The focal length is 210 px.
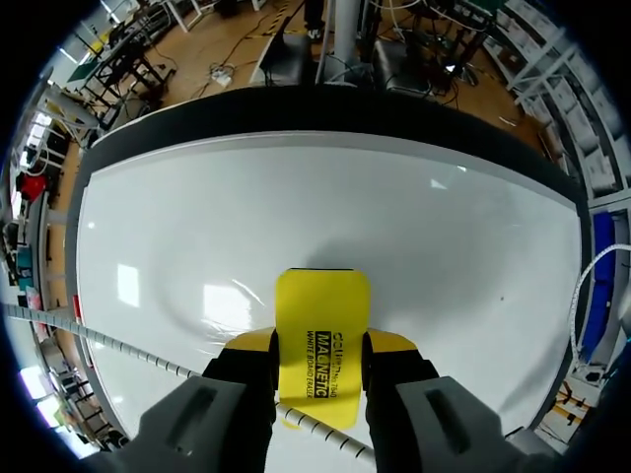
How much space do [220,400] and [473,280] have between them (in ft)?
0.630

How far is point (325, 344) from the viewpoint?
9.1 centimetres

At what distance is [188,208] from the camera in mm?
153

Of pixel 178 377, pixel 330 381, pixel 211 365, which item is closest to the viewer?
pixel 211 365

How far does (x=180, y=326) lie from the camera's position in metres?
0.145

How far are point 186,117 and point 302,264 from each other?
203mm

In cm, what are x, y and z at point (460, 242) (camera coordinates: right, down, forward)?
(11.8, 0.1, 14.6)

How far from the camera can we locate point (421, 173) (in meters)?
0.151

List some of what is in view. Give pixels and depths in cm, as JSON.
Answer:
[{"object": "mid whiteboard", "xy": [188, 218], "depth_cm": 15.2}, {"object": "eraser", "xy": [322, 301], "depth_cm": 9.5}]

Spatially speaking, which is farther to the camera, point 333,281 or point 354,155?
point 354,155

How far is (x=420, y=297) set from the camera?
144 mm

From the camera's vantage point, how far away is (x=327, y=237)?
149 mm

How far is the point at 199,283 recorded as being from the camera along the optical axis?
14.8cm

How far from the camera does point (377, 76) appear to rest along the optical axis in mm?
713

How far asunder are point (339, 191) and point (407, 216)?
55 millimetres

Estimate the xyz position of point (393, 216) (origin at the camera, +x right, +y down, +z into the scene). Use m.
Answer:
(0.055, -0.019, 0.149)

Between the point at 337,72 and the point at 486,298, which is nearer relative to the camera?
the point at 486,298

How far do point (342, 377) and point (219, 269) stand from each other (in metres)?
0.118
